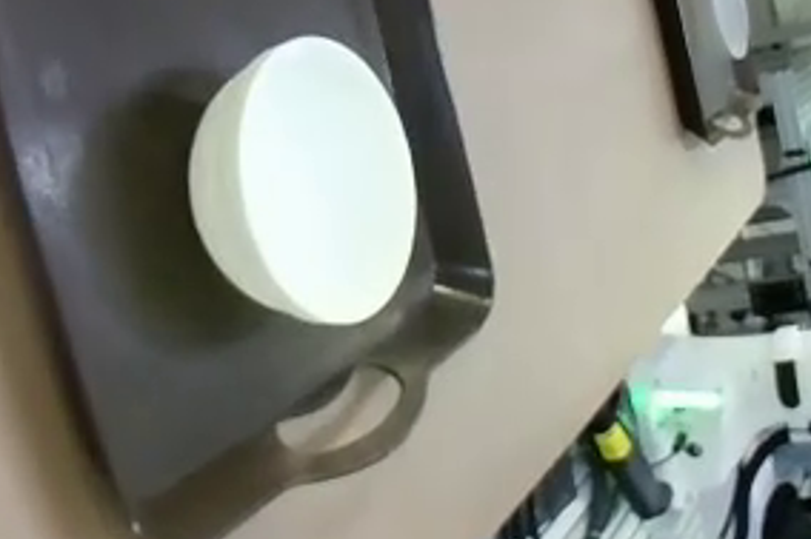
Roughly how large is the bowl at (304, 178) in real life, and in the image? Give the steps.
Real size ~ 10.7 cm
Edge pixels: (302, 38), (302, 320)
Apparent size = 320 - 38 = 282 px
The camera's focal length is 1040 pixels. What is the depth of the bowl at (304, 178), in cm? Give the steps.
Depth = focal length * real size / apparent size = 1040 * 10.7 / 282 = 39.5 cm
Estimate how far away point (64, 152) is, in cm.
34.3
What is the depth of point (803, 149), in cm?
284.4
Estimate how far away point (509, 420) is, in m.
0.617
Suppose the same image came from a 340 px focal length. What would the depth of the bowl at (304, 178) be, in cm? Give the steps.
Depth = focal length * real size / apparent size = 340 * 10.7 / 282 = 12.9 cm
